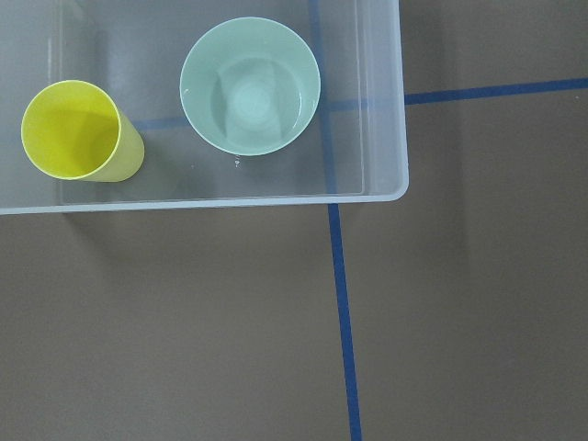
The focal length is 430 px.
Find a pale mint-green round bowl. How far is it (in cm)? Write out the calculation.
Location: (250, 84)
Endpoints: (179, 86), (320, 86)
Apparent span = 320 - 179 = 141 px
True span: about 12.2 cm
Distance = focal length * true span / apparent span = 430 * 12.2 / 141 = 37.2 cm
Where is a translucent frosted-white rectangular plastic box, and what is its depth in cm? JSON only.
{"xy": [381, 138], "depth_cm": 36.1}
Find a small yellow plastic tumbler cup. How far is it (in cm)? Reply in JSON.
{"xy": [81, 133], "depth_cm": 38.5}
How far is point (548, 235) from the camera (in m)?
0.40
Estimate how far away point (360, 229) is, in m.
0.40
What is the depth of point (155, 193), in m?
0.41
